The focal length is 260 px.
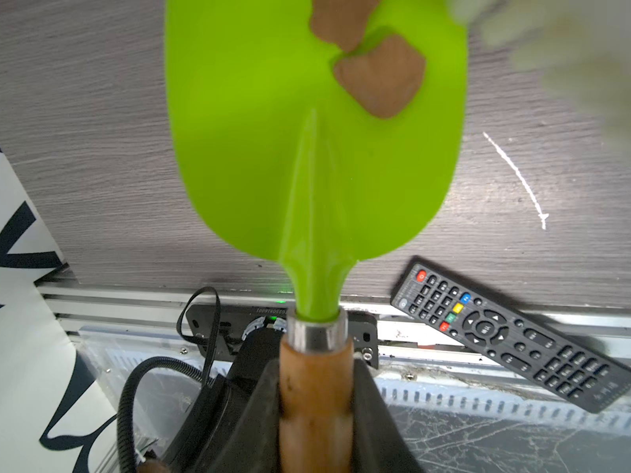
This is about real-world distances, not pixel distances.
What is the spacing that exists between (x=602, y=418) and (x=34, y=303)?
60.3cm

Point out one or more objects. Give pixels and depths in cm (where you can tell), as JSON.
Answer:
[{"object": "tabletop", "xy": [89, 122], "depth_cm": 20.5}, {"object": "green trowel", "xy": [315, 143]}]

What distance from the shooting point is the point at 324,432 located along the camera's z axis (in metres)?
0.065

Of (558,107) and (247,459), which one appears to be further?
(558,107)

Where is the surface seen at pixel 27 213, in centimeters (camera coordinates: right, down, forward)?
(-33.6, -2.6, 30.1)

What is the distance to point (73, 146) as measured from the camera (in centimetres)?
21.8

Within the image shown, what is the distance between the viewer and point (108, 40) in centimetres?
17.5

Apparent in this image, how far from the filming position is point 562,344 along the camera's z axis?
7.81 inches

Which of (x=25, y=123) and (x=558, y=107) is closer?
(x=558, y=107)

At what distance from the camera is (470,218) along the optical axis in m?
0.186

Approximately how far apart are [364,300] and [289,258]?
176 mm

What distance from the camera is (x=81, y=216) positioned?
25.3 centimetres

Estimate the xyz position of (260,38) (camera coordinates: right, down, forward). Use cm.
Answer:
(-1.2, -3.9, 5.4)

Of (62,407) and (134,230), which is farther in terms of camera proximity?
(62,407)

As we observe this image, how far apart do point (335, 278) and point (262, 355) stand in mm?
190

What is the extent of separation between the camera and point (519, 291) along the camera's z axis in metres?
0.205

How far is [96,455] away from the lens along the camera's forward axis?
40.4 centimetres

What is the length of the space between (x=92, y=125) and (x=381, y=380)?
33.3 cm
